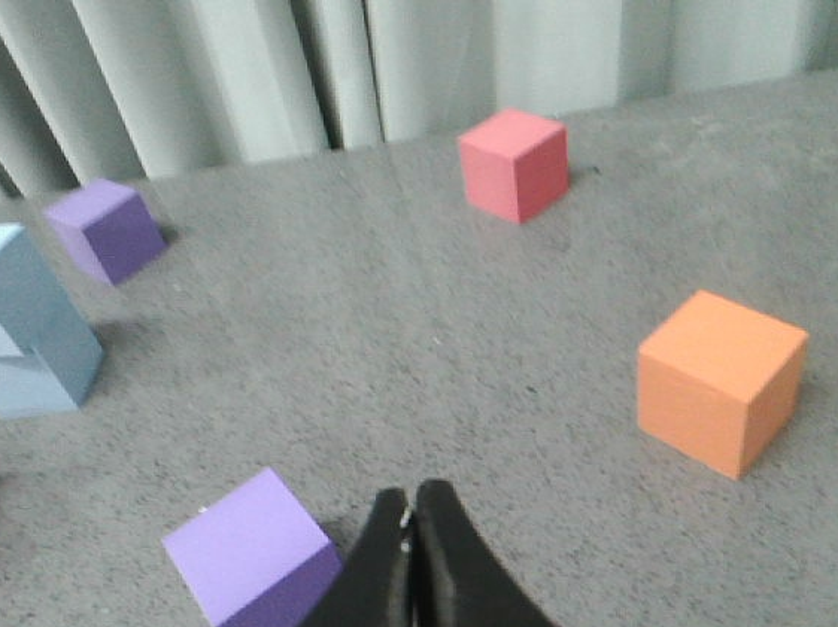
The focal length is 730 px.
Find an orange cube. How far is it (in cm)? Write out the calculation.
Location: (722, 364)
Edge pixels: (647, 339), (789, 415)
Size in the image = √((789 − 647)² + (415 − 339)²) = 161 px
Actual size ≈ 8.8 cm
Depth = focal length × actual size / size in the image = 730 × 8.8 / 161 = 39.9 cm
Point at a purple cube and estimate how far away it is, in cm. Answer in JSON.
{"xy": [255, 562], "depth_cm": 33.1}
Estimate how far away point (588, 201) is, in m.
0.60
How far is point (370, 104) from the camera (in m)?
0.72
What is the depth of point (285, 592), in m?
0.33
